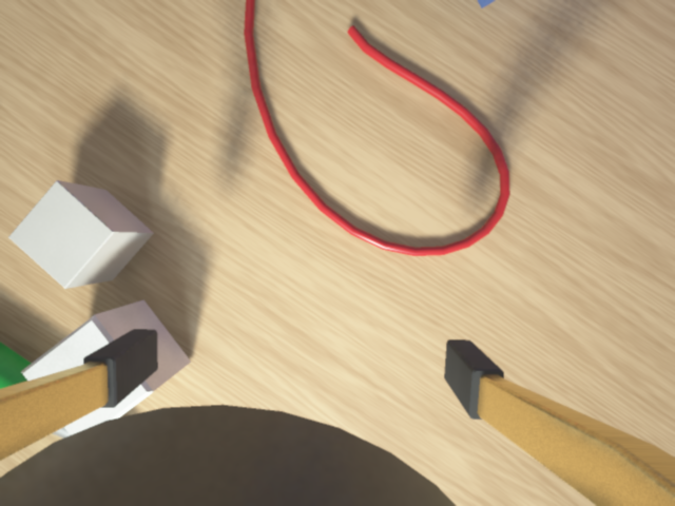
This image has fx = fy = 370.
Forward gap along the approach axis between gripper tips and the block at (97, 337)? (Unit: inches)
approximately 0.5 inches
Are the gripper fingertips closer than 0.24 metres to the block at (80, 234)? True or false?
true
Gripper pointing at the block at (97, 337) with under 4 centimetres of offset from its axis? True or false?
false
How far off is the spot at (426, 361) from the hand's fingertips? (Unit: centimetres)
approximately 7.4 centimetres
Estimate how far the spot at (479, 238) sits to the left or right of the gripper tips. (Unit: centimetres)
right: 7.8 centimetres
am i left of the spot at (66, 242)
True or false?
false
